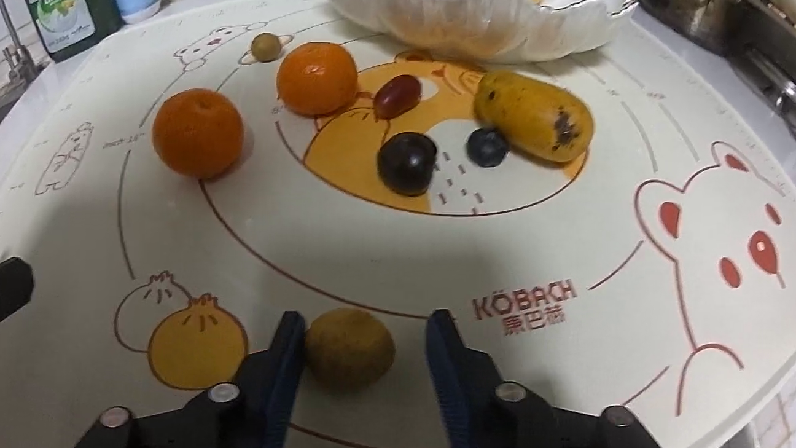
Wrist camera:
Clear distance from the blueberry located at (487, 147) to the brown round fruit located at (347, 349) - 4.0 inches
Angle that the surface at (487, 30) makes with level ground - 64°
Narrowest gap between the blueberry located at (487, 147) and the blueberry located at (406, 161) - 1.0 inches
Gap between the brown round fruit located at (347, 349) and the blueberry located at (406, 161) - 2.5 inches
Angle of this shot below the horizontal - 52°
